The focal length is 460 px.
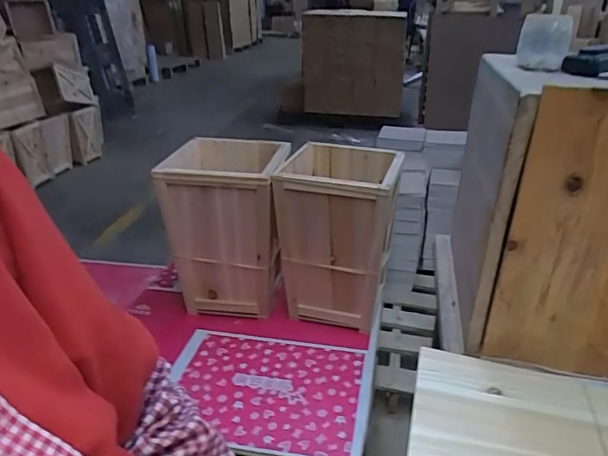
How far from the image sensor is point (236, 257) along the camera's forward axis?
3.475ft

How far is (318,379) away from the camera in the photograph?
0.97 m

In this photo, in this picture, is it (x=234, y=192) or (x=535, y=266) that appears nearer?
(x=535, y=266)

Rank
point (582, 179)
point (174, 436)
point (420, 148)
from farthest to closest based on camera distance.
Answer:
point (420, 148), point (582, 179), point (174, 436)

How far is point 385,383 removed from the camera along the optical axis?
139.2 cm

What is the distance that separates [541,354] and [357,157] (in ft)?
2.20

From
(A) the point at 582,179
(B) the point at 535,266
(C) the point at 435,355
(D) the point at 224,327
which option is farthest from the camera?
(D) the point at 224,327

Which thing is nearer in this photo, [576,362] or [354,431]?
[576,362]

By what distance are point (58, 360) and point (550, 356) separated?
0.58 meters

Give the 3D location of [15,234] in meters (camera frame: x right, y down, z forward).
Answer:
(-0.134, 0.003, 0.226)

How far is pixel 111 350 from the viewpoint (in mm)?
300

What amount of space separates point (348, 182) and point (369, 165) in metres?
0.27

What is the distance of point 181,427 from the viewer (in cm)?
35.7

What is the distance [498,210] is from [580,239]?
97 millimetres

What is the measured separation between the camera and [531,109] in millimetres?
467

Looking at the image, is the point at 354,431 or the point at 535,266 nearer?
the point at 535,266

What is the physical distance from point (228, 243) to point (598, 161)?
0.76 meters

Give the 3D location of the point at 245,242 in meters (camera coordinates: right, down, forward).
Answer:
(-0.130, 0.033, 1.040)

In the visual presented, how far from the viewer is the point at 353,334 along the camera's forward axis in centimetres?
109.1

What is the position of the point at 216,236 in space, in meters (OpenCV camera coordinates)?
(-0.192, 0.020, 1.039)

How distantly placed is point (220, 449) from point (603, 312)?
1.546 ft

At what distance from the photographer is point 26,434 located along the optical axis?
18.4 cm

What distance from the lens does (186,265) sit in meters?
1.10
